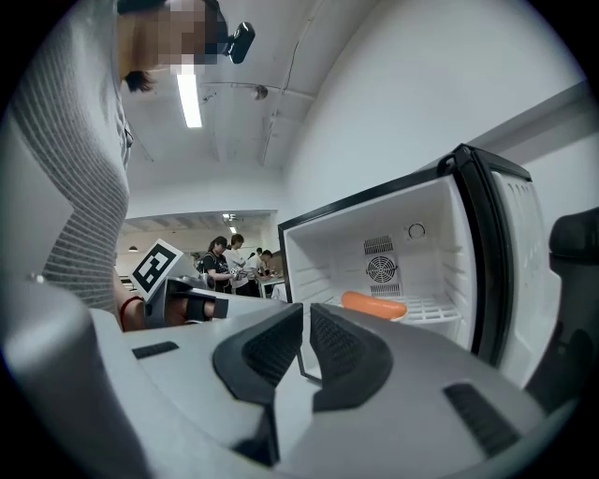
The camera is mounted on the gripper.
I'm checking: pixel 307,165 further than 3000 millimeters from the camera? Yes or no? No.
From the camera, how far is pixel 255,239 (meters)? 4.406 meters or so.
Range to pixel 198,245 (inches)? That's 164.8 inches.
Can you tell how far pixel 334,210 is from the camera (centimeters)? Somewhere near 28.6 centimeters.
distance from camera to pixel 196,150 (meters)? I'd say 2.275 meters.
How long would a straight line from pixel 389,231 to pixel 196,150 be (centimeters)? About 356.5 centimeters, straight-line.
